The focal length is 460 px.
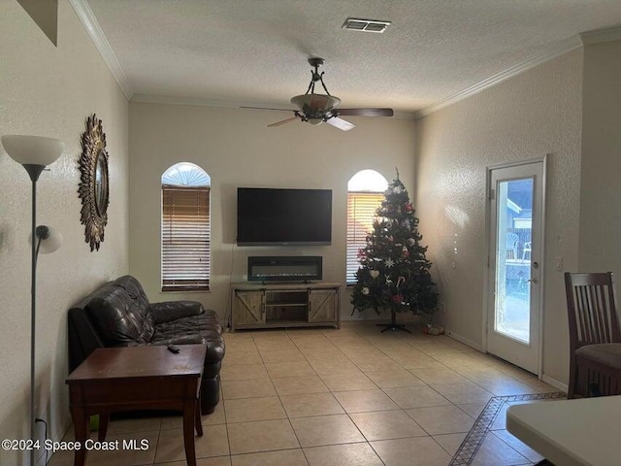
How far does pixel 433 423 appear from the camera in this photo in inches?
133

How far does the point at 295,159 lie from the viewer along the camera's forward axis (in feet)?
21.4

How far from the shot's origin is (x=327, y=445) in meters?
3.04

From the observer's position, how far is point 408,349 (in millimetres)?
5406

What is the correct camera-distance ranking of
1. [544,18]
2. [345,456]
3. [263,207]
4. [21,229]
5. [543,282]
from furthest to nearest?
[263,207], [543,282], [544,18], [345,456], [21,229]

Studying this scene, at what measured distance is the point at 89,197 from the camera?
12.2 ft

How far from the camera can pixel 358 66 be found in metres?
4.68

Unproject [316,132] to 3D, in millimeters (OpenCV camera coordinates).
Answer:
(91, -1442, 6578)

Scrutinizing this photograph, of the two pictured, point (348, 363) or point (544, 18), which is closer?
point (544, 18)

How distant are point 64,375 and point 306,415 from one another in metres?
1.74

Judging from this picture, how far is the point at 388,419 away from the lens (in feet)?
11.3

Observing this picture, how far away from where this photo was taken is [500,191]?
493cm

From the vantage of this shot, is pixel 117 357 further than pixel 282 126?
No

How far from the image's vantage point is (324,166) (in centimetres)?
662

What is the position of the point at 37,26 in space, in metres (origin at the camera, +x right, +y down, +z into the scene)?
(-1.52, -1.15, 2.55)

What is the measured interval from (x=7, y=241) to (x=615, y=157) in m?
4.29

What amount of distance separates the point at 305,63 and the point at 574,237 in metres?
2.97

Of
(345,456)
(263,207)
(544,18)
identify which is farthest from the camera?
(263,207)

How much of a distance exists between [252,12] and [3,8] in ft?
5.85

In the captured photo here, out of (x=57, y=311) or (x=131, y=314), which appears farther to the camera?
(x=131, y=314)

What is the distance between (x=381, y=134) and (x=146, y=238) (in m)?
3.66

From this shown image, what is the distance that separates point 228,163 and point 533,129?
12.4 feet

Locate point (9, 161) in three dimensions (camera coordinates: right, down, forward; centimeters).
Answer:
(-147, -35, 223)
